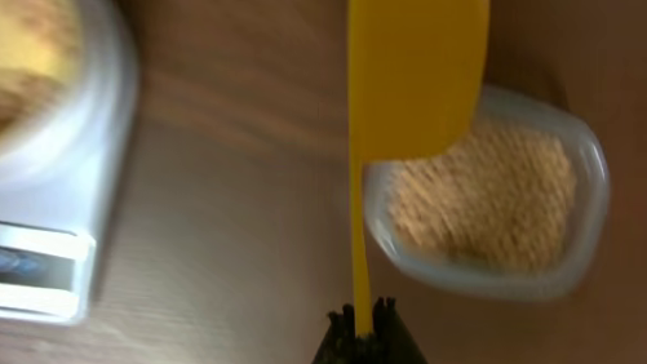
The distance from the camera to the point at [30, 181] comes out to 9.9 inches.
In terms of distance to the camera, between the point at [563, 70] and the point at [513, 273] the larger belongs to the point at [563, 70].
The point at [446, 289] appears at a camera distance of 13.3 inches.
Judging by eye, the point at [577, 208] is 10.8 inches from the camera.
The camera depth at the point at [168, 260] is 11.6 inches.
The distance from the point at [311, 333] to the point at [30, 181] is 8.2 inches.
Judging by eye, the point at [311, 333] is 12.6 inches from the camera.
